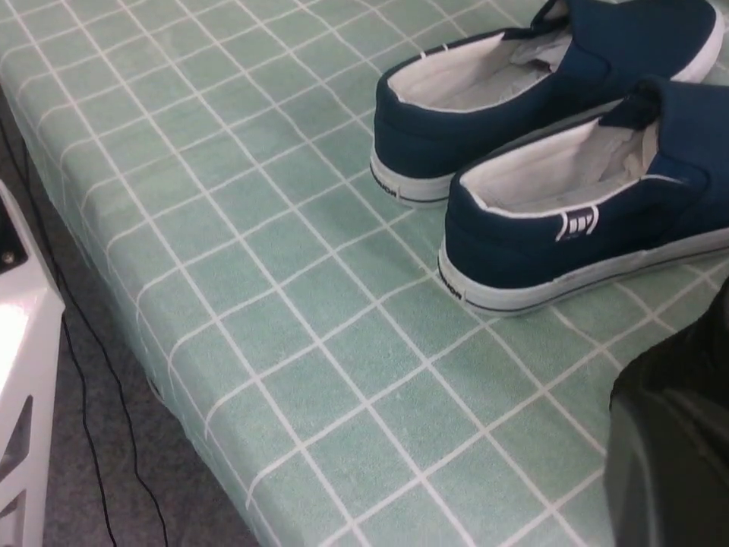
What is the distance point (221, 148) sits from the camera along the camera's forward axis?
48.0 centimetres

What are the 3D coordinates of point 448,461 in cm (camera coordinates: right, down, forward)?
(4.1, 9.2, 33.6)

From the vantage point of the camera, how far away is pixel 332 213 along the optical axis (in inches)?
17.17

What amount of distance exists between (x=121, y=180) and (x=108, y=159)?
0.024 metres

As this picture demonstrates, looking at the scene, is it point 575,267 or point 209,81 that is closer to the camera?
point 575,267

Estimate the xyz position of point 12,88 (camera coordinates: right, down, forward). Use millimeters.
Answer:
(-272, -143, 547)

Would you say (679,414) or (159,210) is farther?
(159,210)

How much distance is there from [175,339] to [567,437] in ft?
0.722

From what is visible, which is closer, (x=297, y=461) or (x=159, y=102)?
(x=297, y=461)

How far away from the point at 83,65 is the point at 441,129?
0.319 m

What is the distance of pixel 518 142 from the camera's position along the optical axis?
400mm

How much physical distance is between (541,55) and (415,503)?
0.271 metres

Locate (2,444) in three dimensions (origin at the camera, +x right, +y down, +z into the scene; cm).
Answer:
(-22.8, 10.8, 44.1)

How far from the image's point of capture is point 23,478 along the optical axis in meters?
0.466

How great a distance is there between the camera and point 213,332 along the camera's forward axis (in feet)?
1.286

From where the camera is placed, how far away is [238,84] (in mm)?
519

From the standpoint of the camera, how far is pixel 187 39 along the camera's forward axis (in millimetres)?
558

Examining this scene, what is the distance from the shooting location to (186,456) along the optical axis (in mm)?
1091

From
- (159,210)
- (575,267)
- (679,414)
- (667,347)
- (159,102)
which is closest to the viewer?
(679,414)

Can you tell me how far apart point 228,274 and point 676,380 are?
0.251 meters

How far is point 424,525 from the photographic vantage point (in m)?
0.319

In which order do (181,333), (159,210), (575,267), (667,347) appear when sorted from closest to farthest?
(667,347), (575,267), (181,333), (159,210)

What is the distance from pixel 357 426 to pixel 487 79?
23.2 cm
